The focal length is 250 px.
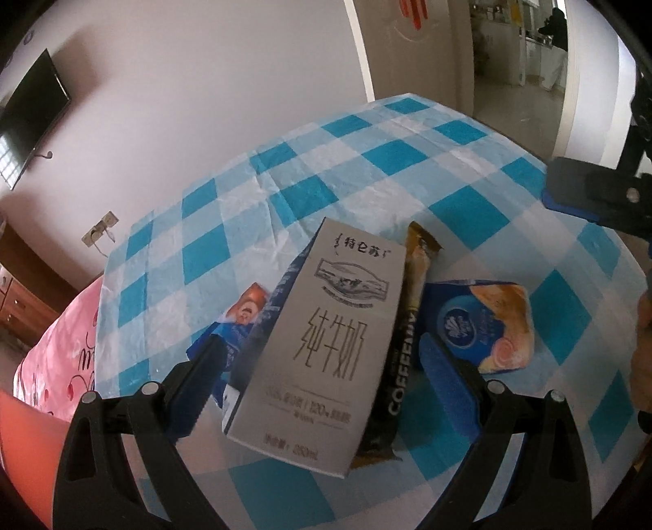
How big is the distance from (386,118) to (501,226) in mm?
233

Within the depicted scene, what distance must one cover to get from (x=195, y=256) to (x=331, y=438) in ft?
0.707

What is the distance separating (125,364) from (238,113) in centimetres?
124.4

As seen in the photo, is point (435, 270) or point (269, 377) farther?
point (435, 270)

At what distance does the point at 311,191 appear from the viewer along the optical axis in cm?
24.3

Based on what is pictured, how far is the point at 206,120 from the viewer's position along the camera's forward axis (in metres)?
0.999

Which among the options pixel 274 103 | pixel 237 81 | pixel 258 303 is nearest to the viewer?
pixel 258 303

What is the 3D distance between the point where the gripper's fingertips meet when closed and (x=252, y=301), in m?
0.053

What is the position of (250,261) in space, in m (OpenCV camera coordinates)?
(-0.062, -0.004, 0.210)

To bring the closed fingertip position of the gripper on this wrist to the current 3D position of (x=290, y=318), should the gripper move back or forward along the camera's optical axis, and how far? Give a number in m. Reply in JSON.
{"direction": "back", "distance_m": 0.020}

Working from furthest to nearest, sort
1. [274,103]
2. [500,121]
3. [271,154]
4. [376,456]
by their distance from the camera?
[500,121]
[274,103]
[271,154]
[376,456]

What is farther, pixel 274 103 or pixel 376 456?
pixel 274 103

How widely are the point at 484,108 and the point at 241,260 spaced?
2.358 metres

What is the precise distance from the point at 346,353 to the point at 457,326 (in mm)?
69

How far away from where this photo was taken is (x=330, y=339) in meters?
0.107

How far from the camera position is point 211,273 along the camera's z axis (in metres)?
0.214

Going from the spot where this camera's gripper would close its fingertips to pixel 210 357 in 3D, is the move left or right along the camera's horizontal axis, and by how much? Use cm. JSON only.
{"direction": "left", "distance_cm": 4.6}

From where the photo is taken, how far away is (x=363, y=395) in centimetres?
9.7

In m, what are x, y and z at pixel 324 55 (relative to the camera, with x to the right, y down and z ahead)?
(0.012, -1.078, 0.942)

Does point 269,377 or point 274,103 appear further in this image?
point 274,103

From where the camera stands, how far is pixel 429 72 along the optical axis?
902 mm

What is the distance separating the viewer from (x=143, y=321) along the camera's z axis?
0.203 metres

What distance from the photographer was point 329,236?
0.139 meters

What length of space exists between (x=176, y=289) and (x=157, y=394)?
17.9cm

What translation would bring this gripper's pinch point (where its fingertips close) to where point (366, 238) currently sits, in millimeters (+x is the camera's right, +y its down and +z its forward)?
(26, -51, 14)

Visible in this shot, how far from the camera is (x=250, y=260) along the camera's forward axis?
0.691 ft

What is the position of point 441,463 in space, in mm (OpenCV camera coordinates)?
(67, 111, 96)
